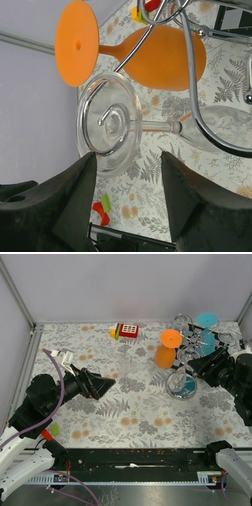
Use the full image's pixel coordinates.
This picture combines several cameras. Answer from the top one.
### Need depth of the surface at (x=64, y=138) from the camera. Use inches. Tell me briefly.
The camera is separated from the surface at (x=64, y=138) by 38.3 inches.

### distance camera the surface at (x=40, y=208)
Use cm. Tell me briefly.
The surface at (x=40, y=208) has a depth from the camera of 6.1 centimeters.

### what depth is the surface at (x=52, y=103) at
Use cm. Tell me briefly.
From where the picture was taken, the surface at (x=52, y=103) is about 96.9 centimeters away.

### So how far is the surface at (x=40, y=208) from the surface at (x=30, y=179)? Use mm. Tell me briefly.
Taking depth into account, the surface at (x=40, y=208) and the surface at (x=30, y=179) are 886 millimeters apart.

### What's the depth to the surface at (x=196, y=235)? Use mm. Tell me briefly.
From the viewpoint of this photo, the surface at (x=196, y=235) is 68 millimeters away.

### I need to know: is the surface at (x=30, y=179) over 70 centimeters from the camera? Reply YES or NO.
YES

